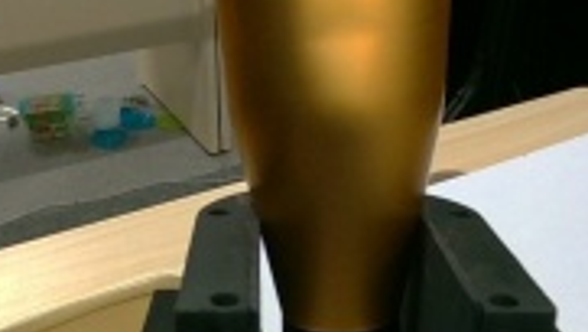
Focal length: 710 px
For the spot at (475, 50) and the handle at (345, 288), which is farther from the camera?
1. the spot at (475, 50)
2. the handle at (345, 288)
1. the spot at (475, 50)
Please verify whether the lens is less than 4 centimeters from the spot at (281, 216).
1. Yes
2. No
2. No
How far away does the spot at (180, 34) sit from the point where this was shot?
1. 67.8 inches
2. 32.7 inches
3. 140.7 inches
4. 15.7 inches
1. 67.8 inches
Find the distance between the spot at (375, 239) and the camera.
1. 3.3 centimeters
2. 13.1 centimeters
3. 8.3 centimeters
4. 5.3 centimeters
3. 8.3 centimeters
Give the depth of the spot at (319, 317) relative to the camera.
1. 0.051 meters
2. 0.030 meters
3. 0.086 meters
3. 0.086 meters
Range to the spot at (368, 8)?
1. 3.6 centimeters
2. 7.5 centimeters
2. 7.5 centimeters
